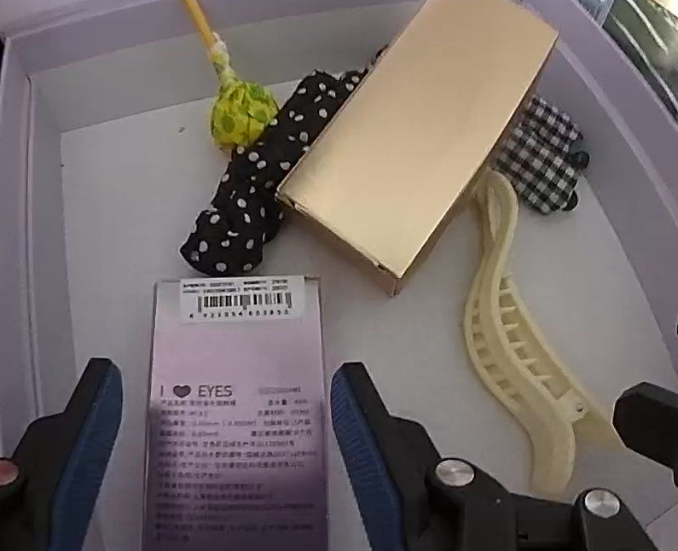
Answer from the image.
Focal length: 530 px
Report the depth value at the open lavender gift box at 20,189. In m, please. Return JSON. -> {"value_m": 0.131}
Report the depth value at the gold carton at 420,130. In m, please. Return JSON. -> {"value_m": 0.147}
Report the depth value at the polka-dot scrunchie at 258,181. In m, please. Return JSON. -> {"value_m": 0.159}
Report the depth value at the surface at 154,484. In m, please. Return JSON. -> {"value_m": 0.127}
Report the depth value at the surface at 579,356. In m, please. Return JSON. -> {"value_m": 0.176}
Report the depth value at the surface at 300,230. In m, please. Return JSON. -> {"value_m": 0.181}
